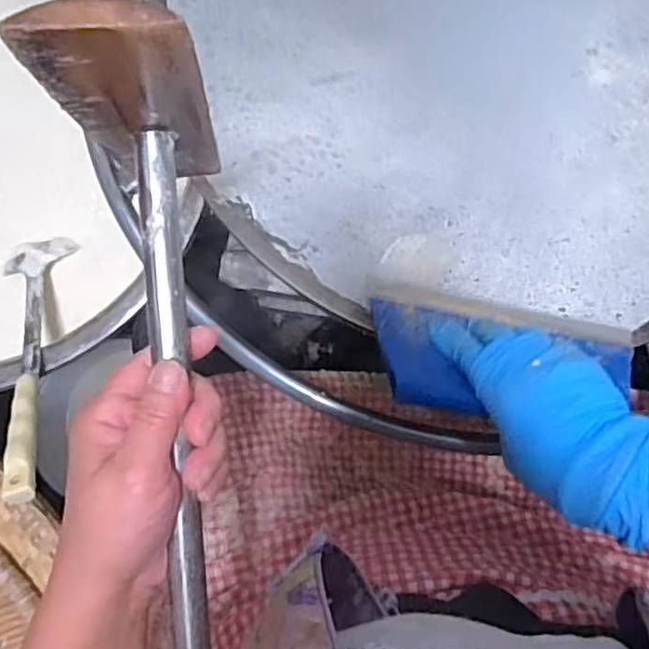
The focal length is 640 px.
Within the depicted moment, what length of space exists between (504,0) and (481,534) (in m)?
0.429

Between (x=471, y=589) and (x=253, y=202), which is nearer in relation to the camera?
(x=471, y=589)

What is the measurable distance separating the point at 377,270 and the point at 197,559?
24.7cm

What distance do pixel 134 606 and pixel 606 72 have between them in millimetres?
498

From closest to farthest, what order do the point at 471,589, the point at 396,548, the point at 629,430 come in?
the point at 629,430, the point at 471,589, the point at 396,548

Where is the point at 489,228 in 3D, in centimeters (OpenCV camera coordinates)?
(12.8, -7.5, 48.6)

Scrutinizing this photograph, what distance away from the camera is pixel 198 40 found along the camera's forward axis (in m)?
0.504

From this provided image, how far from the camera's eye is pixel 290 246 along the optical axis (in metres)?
0.486

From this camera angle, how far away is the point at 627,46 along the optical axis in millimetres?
503

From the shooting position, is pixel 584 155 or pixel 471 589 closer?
pixel 471 589

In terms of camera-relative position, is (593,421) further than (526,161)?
No

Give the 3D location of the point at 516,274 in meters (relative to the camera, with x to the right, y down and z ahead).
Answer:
(0.147, -0.039, 0.483)

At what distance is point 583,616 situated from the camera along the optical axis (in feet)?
1.256

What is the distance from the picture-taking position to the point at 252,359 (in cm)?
50.9

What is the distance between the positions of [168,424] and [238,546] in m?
0.248

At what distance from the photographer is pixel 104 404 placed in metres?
0.309

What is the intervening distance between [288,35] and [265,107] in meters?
0.063

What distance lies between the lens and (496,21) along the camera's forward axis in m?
0.497

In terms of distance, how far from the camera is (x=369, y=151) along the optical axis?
49.3 cm

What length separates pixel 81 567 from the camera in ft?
0.937

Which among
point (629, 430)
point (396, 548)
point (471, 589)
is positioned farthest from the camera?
point (396, 548)

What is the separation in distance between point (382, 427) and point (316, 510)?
0.095m

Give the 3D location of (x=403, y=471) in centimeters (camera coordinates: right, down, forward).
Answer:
(7.8, 13.8, 61.3)
